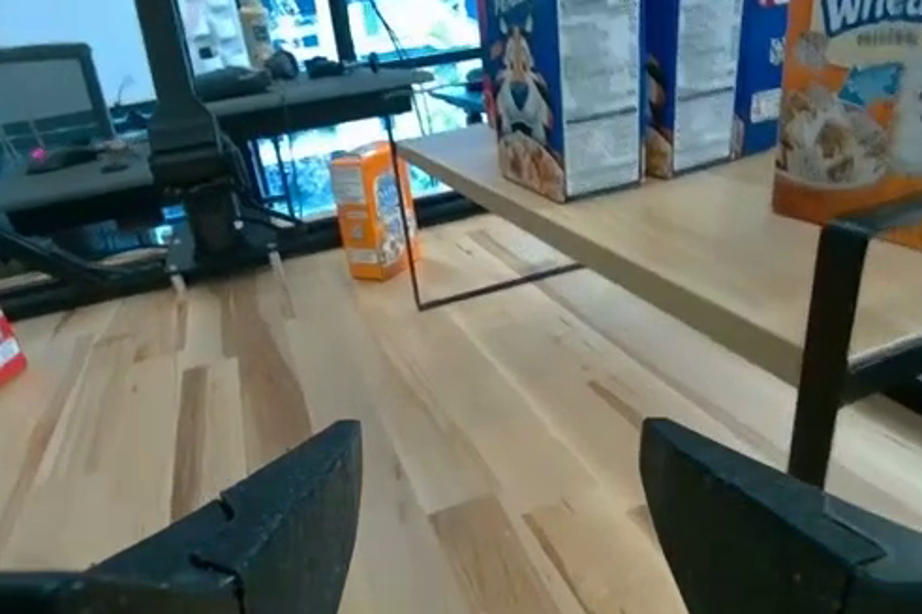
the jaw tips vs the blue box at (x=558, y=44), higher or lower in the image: lower
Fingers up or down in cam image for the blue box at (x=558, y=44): up
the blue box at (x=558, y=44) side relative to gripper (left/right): right
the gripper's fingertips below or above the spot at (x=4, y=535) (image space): above
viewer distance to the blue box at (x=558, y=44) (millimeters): 240
